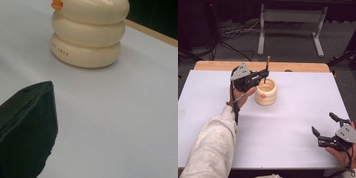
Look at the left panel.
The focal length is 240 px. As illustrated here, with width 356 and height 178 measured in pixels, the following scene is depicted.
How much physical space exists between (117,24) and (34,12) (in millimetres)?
248

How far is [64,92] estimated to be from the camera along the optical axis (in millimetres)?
289

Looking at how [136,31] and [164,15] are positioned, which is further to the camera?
[164,15]

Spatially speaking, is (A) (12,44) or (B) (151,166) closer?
(B) (151,166)

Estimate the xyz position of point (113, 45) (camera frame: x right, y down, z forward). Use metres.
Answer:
(0.035, -0.061, 0.334)

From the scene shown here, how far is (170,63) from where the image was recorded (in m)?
0.39

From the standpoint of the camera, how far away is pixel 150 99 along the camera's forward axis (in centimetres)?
29.5

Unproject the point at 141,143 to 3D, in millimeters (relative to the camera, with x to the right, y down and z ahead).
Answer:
(51, 53, 232)

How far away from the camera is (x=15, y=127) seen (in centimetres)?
7.1

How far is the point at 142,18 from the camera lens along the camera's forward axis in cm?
178.7

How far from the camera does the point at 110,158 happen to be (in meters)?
0.21

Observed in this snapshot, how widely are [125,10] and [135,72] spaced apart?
0.09 metres

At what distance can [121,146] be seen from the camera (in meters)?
0.23

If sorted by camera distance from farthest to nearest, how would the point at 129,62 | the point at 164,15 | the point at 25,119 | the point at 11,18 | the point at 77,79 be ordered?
the point at 164,15 → the point at 11,18 → the point at 129,62 → the point at 77,79 → the point at 25,119

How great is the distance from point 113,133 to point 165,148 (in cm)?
5.3

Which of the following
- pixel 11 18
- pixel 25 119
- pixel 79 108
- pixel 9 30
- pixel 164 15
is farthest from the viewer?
pixel 164 15

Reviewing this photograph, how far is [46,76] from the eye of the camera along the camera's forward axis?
31.5 cm

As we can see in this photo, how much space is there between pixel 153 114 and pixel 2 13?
1.152ft

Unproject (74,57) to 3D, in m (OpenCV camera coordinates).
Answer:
(-0.018, -0.042, 0.326)

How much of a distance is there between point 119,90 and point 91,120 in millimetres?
69

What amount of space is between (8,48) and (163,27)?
62.06 inches

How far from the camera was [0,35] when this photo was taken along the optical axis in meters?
0.40
